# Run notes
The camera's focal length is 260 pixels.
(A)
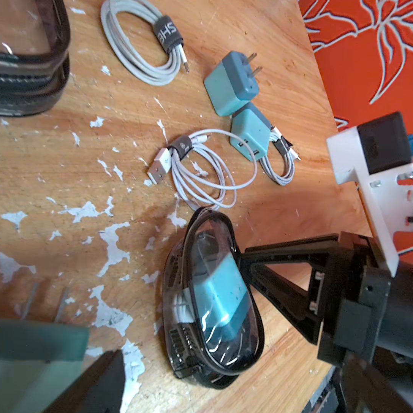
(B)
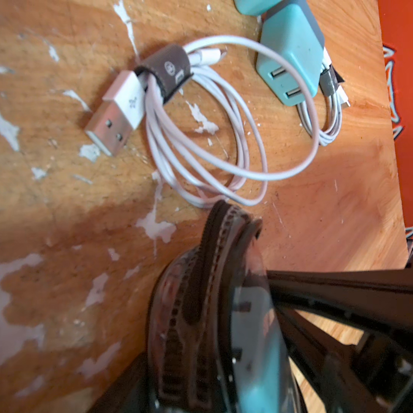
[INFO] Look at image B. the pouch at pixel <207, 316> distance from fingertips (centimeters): 3.6
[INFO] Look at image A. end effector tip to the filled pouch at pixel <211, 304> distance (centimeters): 6.1
